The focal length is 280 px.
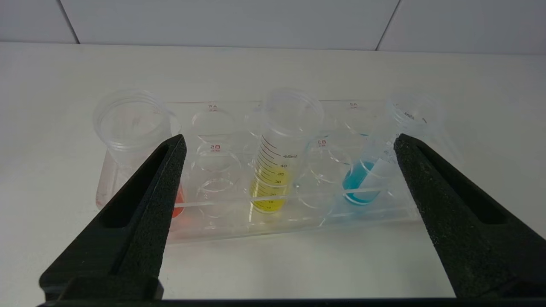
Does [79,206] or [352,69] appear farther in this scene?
[352,69]

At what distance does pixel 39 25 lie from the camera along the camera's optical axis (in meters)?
0.308

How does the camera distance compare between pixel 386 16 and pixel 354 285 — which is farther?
pixel 386 16

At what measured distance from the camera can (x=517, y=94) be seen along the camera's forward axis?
39.1cm

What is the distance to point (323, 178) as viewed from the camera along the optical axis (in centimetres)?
26.2

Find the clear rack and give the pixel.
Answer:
[294, 221]

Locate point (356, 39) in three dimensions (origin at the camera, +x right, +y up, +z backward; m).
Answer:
(0.123, 0.161, -0.392)

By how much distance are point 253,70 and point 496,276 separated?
31.8cm

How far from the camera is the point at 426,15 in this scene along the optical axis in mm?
379

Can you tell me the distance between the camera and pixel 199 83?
1.043 ft

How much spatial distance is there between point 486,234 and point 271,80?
294 millimetres

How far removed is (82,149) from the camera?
247 mm

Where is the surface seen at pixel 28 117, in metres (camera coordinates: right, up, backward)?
(-0.229, 0.032, -0.259)

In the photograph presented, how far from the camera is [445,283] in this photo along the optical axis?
8.56 inches

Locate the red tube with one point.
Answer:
(128,141)

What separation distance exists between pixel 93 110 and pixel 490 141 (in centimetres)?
44.4

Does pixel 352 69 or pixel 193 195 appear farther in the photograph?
pixel 352 69

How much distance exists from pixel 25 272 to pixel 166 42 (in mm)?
275

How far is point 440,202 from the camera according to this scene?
3.41 inches
